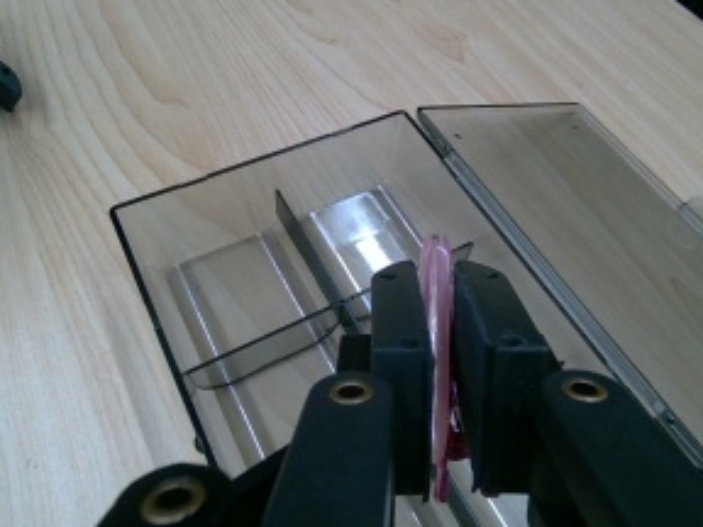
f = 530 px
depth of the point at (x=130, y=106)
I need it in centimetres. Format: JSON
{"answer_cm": 28.4}

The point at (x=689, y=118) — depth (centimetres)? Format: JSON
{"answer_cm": 30.1}

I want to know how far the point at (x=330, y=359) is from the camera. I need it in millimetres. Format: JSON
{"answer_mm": 210}

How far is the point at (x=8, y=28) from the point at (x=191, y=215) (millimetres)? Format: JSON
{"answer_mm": 200}

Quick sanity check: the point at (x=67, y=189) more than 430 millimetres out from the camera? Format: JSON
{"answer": false}

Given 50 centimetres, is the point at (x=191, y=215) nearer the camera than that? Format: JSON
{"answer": true}

